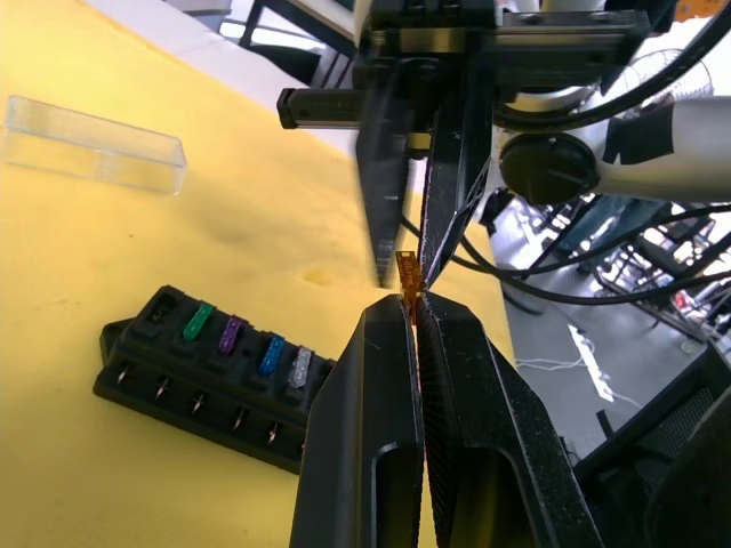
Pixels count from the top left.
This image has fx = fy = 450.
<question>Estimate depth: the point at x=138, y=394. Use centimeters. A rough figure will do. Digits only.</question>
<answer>17</answer>
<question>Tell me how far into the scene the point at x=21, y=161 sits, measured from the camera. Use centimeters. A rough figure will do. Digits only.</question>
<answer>24</answer>
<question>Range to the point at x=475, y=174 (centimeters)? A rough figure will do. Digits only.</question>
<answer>13</answer>
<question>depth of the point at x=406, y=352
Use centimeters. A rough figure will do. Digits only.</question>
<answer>7</answer>
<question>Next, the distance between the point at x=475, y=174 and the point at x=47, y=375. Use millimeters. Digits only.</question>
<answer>169</answer>
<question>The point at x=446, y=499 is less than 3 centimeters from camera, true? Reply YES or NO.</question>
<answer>NO</answer>
